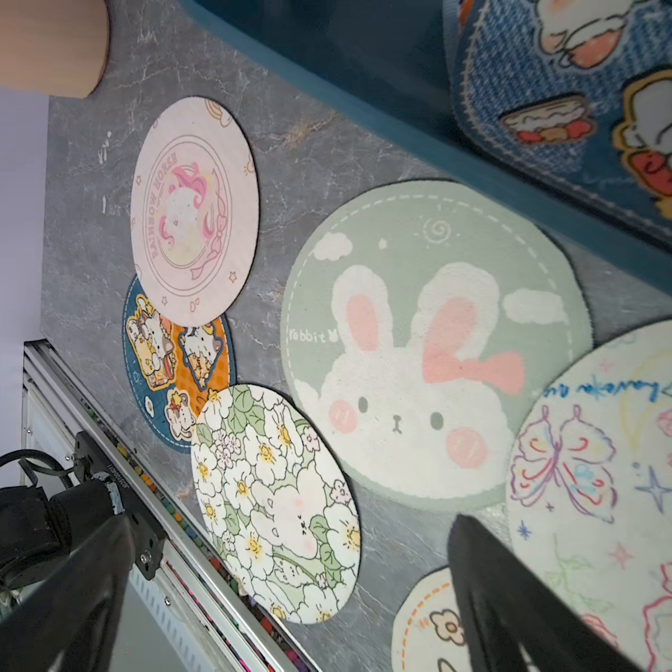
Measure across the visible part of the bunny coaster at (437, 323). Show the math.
Physical span ≈ 15.2 cm
Edges: (295, 262), (532, 404)
Span in the image = √((532 − 295)² + (404 − 262)²) = 276 px
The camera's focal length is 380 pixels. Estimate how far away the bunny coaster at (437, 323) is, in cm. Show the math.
Distance from the camera = focal length × physical span ÷ span in the image = 380 × 15.2 ÷ 276 = 20.9 cm
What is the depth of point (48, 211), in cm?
49.2
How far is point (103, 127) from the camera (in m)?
0.39
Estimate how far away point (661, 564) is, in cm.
15.8
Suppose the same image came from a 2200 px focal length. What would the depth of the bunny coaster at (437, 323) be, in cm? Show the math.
Distance from the camera = focal length × physical span ÷ span in the image = 2200 × 15.2 ÷ 276 = 121.2 cm
